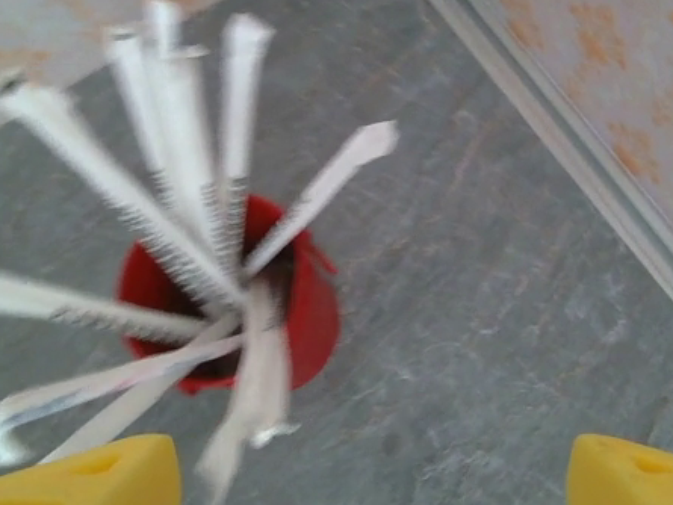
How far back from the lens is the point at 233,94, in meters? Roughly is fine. 0.25 meters
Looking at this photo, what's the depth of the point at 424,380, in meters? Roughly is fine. 0.37 meters
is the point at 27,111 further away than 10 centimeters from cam yep
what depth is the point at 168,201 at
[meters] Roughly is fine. 0.29 meters
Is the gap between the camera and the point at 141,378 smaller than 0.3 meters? yep
